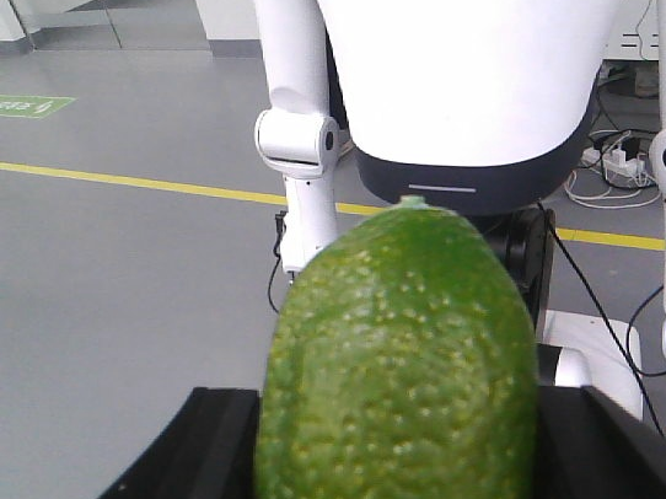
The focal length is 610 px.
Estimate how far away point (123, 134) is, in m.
3.194
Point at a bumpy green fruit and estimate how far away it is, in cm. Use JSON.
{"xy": [397, 441], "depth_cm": 9.8}
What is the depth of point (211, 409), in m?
0.118
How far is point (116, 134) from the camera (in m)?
3.210
